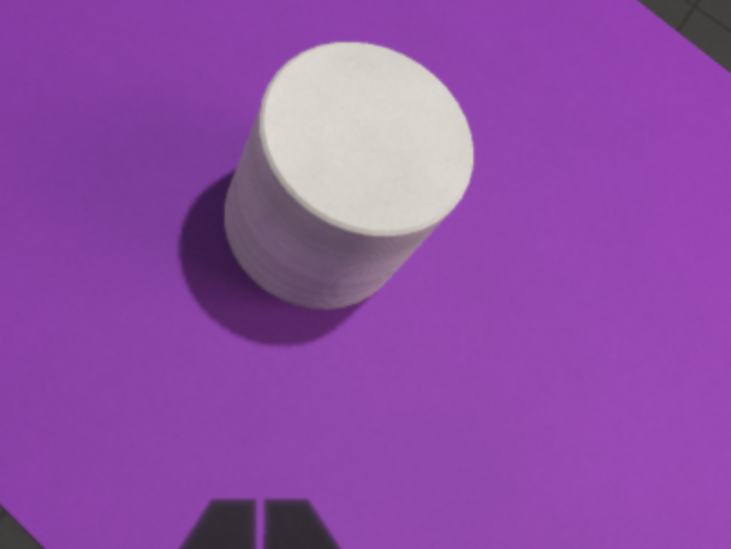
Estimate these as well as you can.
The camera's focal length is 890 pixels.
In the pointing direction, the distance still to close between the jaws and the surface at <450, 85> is 20.8 centimeters.
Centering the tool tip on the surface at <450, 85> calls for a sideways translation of 6.2 centimeters right.
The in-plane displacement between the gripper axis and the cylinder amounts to 2.0 centimeters right and 0.9 centimeters up.
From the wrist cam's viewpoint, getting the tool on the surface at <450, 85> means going up.
